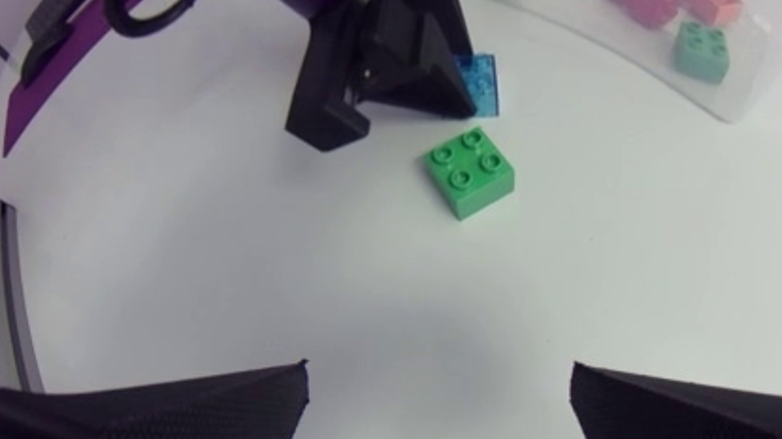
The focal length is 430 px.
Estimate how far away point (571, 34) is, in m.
0.24
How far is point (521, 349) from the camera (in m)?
0.18
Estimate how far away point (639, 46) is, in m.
0.23
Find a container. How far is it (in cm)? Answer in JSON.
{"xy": [707, 12], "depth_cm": 22.6}
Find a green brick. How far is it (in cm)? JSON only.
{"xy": [472, 172], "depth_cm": 19.3}
